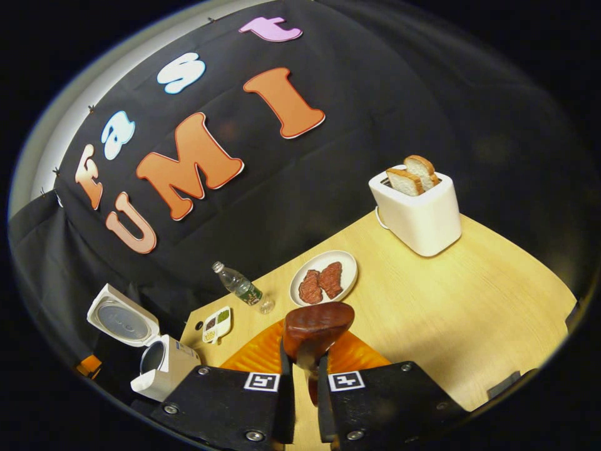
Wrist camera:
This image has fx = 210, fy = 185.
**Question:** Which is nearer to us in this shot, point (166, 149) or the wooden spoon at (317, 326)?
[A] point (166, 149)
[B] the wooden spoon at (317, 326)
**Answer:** [B]

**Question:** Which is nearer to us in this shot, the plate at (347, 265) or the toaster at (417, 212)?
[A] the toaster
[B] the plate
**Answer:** [A]

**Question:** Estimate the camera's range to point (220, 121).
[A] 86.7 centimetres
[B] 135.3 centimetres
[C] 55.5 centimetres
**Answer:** [C]

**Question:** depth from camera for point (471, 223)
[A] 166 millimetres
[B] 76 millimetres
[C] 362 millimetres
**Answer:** [C]

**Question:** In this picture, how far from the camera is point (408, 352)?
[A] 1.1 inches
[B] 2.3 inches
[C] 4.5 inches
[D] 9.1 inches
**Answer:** [D]

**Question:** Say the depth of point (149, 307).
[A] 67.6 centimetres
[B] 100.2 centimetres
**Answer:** [B]

